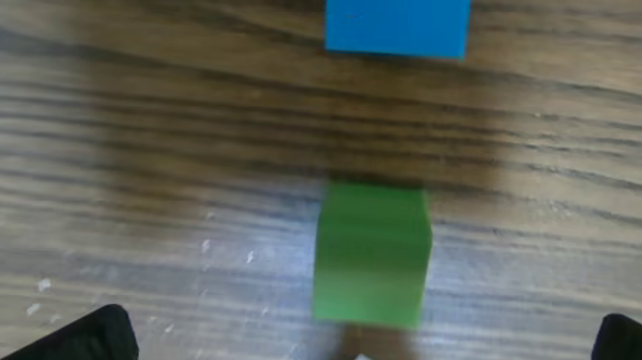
distance from fingertips to the green cube at [371, 253]?
around 0.018 m
